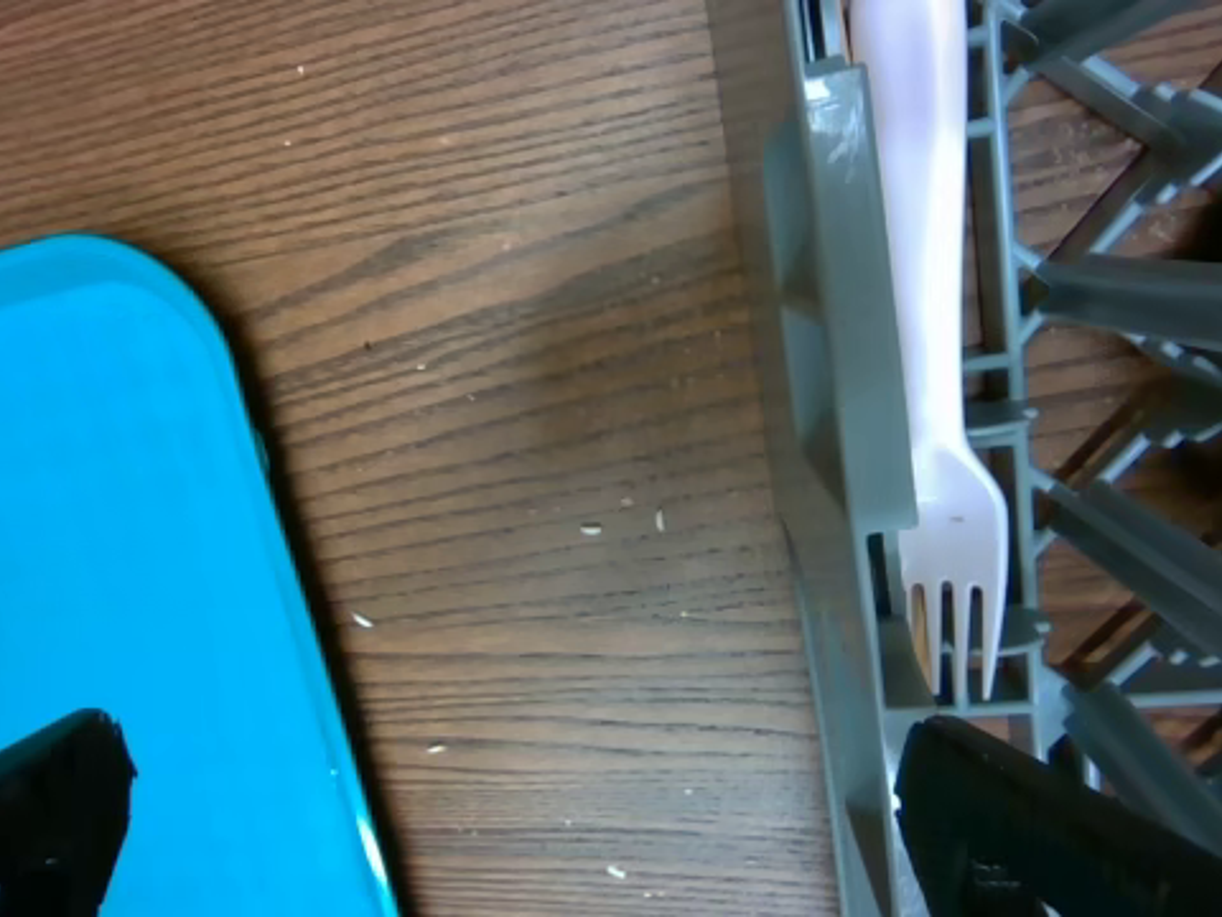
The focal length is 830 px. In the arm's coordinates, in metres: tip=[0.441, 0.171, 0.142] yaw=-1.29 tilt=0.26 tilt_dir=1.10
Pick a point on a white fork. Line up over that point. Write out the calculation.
White fork: at (963, 533)
Spot straight below the gripper: (616, 454)
Offset right in the picture ~ 0.080 m
Offset up in the picture ~ -0.004 m
Picture right, in the arm's axes = (cos(yaw), sin(yaw)) = (cos(-1.29), sin(-1.29)) = (0.277, -0.961)
Picture up, in the arm's axes = (-sin(yaw), cos(yaw)) = (0.961, 0.277)
Move = offset right * picture right + offset up * picture up = 0.080 * (0.277, -0.961) + (-0.004) * (0.961, 0.277) = (0.018, -0.078) m
Goal = tip + move = (0.441, 0.171) + (0.018, -0.078) = (0.459, 0.093) m
Length of the move = sqrt(0.018**2 + (-0.078)**2) = 0.080 m
Lined up to begin with (within 0.02 m)? 0.080 >= 0.02, so no
